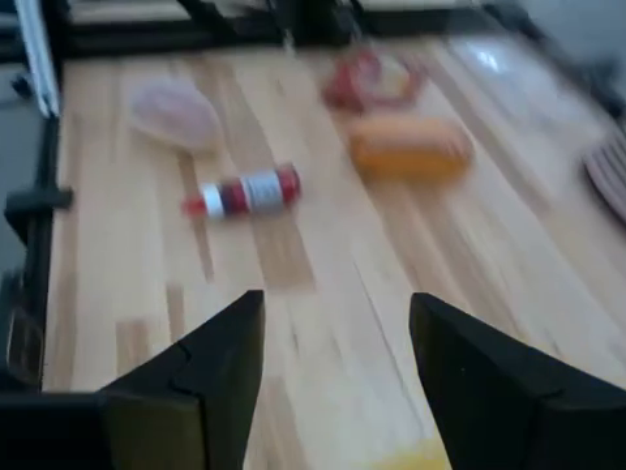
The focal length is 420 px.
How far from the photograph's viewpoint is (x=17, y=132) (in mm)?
1673

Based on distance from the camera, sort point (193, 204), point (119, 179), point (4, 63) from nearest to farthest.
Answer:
point (193, 204), point (119, 179), point (4, 63)

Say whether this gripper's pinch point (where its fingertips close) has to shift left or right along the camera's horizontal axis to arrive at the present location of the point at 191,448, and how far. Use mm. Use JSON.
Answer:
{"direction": "left", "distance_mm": 23}

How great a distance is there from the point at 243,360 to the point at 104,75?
0.588 m

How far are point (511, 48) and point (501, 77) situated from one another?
0.100 metres

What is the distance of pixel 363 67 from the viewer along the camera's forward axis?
598 mm

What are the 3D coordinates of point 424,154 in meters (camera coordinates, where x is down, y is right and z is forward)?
(-0.085, 0.118, 0.456)

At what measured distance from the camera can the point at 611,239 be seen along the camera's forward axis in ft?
1.534

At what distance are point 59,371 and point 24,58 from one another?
17.49 inches

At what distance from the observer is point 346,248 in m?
0.421

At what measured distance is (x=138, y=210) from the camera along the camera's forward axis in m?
0.420

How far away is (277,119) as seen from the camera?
532 millimetres

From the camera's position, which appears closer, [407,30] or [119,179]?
[119,179]

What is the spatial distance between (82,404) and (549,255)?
489mm

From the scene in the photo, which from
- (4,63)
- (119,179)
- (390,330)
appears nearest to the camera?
(390,330)

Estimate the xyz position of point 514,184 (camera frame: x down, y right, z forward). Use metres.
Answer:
(-0.059, 0.237, 0.506)

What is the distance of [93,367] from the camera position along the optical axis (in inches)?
12.70

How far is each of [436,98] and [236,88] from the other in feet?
0.904

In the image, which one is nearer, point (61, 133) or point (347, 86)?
point (61, 133)

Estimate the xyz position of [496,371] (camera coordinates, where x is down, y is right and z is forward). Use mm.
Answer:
(22, 29, 68)

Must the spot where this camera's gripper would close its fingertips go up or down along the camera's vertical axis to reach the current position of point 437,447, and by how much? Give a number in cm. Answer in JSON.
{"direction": "down", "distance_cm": 14.0}

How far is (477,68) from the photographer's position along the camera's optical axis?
0.653 m

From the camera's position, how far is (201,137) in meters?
0.456

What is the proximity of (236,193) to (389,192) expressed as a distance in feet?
0.565

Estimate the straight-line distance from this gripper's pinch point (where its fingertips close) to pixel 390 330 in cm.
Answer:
27.7

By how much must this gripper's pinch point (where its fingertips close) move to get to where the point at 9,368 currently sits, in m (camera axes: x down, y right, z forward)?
(0.069, -0.207, 0.161)

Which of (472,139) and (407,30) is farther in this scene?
(407,30)
